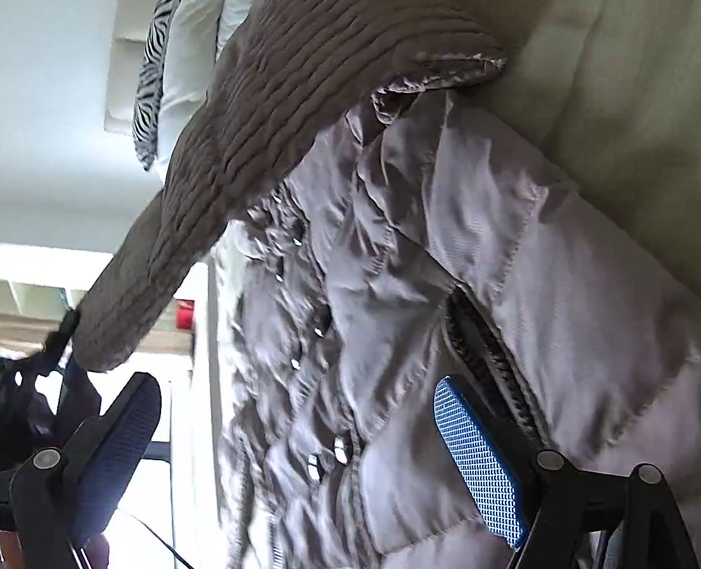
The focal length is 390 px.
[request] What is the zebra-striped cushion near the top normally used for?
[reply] Resting against or decoration
[request] If I'm looking through this camera, how far away is the pocket zip located at column 487, row 353? Answer in a sentence.
[reply] The depth at the pocket zip located at column 487, row 353 is 15.9 centimeters.
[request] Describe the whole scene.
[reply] A padded greyish-brown jacket with shiny snaps lies on a greenish cloth surface in a room with bright light at the lower left. One of its sleeves is stretched up toward the left, where a dark gripper has hold of its end. Black jaws with a blue textured pad show at the bottom of the view.
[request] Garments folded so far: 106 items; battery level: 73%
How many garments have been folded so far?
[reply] 106 items
[request] Say the depth of the spot at pixel column 515, row 316. Answer in a sentence.
[reply] The camera sees the spot at pixel column 515, row 316 at a depth of 14.6 centimeters.
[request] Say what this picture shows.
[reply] A greyish-brown quilted jacket is spread out while a dark gripper at the left holds the end of one ribbed sleeve.
